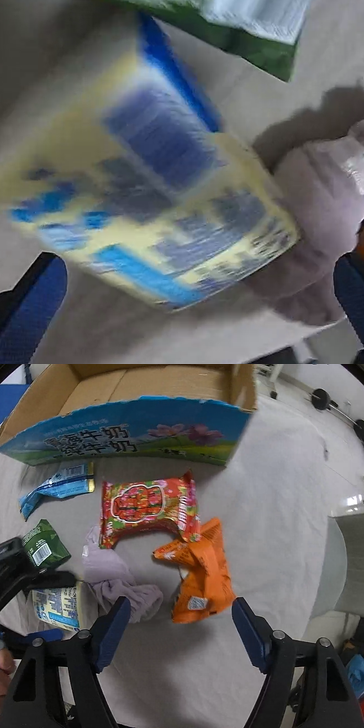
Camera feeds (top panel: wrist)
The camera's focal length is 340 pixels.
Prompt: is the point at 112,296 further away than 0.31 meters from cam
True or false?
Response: False

